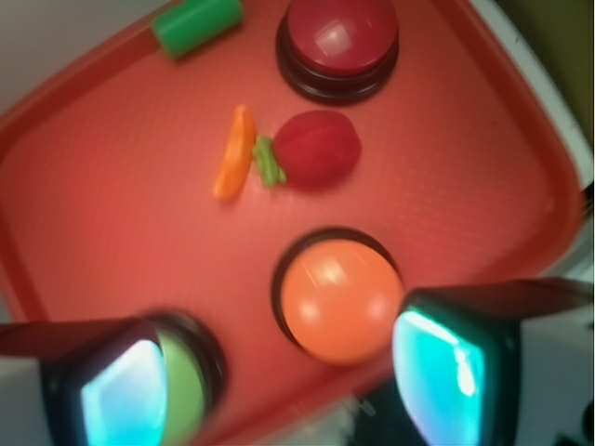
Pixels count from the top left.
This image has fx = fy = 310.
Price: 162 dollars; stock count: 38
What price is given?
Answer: The price given is 162 dollars.
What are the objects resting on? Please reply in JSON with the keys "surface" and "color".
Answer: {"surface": "tray", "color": "red"}
How far is it from the point at pixel x=319, y=147 over to the small orange wedge at pixel x=234, y=153, in m? Digits only.
Answer: 0.060
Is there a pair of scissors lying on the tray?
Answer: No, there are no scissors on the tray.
What is the depth value of the point at pixel x=319, y=147, in m? Digits only.
Answer: 0.197
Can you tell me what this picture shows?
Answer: A gripper is held over a red tray with domed push buttons, a red toy vegetable with a green top, a thin orange piece and a green cylinder.
